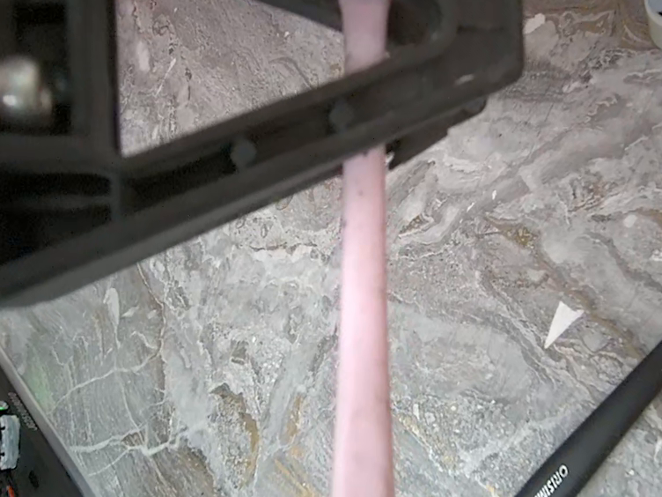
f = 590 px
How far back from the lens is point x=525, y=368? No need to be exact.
0.24 m.
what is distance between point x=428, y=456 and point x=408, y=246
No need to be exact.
0.09 m.
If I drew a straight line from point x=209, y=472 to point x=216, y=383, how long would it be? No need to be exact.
0.05 m.
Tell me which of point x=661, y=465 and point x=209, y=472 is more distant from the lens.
Point x=209, y=472.
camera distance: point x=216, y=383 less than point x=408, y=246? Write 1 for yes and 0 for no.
0
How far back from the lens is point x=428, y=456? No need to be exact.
0.26 m.
